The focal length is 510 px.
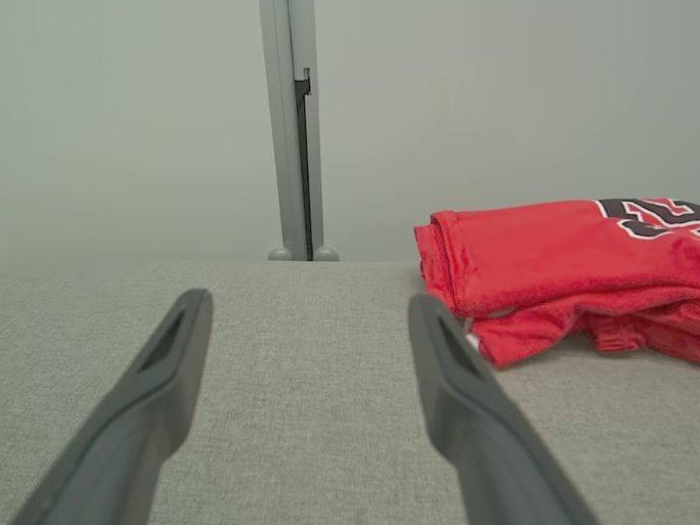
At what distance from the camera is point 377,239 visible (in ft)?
2.524

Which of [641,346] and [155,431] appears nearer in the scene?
[155,431]

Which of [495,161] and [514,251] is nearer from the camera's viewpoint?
[514,251]

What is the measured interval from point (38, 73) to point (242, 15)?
1.024 feet

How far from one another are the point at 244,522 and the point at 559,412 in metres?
0.178

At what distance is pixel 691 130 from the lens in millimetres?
668

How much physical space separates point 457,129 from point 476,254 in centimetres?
35.9

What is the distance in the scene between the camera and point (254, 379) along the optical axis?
30.2 cm

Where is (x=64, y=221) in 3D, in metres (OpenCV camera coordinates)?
(-0.467, -0.069, 0.788)

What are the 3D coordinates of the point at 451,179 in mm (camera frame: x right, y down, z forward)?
(141, -118, 719)

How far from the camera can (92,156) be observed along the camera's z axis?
0.736 m

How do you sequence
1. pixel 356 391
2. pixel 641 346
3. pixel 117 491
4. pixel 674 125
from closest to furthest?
pixel 117 491, pixel 356 391, pixel 641 346, pixel 674 125

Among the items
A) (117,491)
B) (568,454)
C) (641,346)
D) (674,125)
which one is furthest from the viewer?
(674,125)

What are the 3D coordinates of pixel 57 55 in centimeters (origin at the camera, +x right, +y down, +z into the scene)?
(-40.9, -29.0, 67.4)

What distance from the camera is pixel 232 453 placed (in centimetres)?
24.9

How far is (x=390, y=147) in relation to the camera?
705 mm

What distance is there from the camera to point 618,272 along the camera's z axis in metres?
0.315

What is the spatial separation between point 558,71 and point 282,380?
553mm

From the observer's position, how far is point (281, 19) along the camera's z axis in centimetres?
64.3

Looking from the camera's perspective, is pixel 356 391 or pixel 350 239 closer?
pixel 356 391

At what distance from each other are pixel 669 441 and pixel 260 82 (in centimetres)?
60.3

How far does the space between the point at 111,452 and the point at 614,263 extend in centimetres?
32.5

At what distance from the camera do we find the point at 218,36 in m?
0.651
